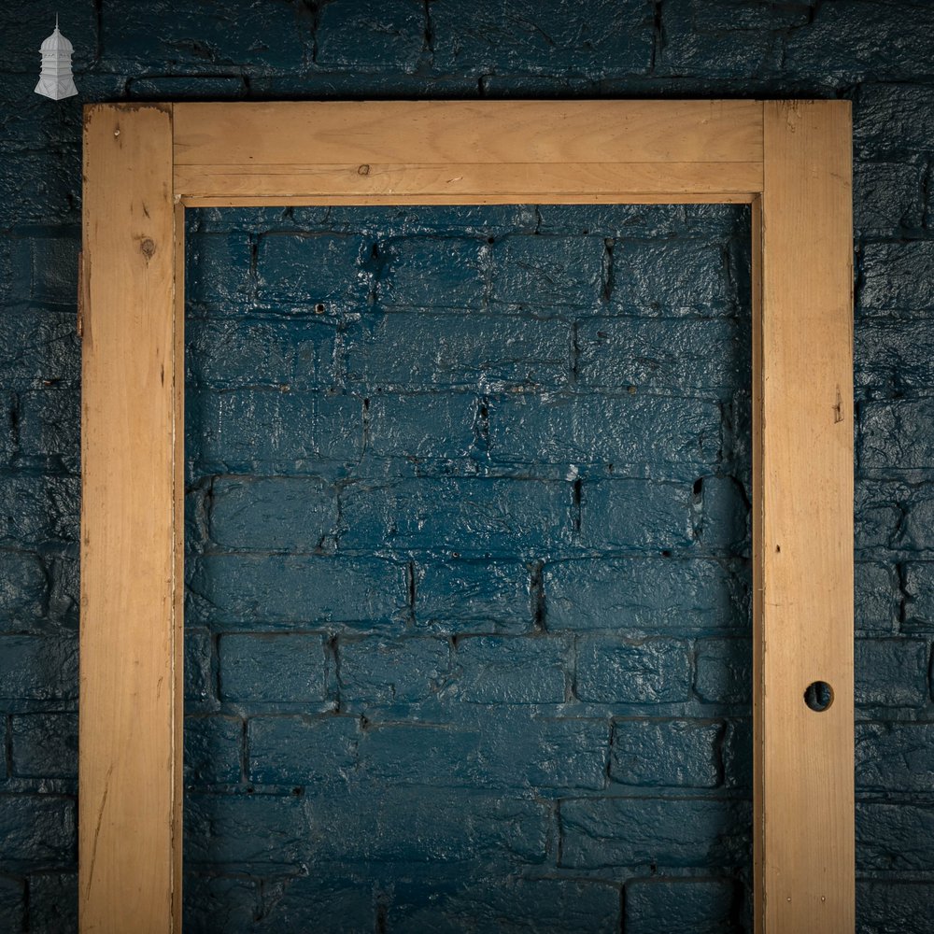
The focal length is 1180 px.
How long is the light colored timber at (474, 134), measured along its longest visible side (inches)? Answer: It measures roughly 22.8 inches.
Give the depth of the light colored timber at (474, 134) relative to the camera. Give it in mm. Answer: Close to 1168 millimeters.
